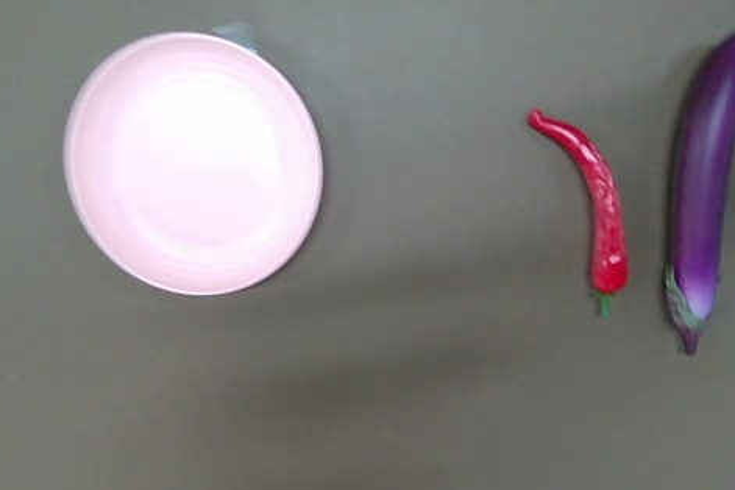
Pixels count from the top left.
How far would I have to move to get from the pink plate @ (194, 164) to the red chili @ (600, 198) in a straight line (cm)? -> As the crow flies, the pink plate @ (194, 164) to the red chili @ (600, 198) is 32.5 cm.
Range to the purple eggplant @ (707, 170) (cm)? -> The purple eggplant @ (707, 170) sits 45.8 cm from the camera.
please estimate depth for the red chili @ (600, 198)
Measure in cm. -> The distance between the lens and the red chili @ (600, 198) is 48.0 cm.
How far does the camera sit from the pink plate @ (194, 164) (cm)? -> In camera coordinates, the pink plate @ (194, 164) has a depth of 48.2 cm.
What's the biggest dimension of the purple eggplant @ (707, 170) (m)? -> At full length, the purple eggplant @ (707, 170) measures close to 0.226 m.
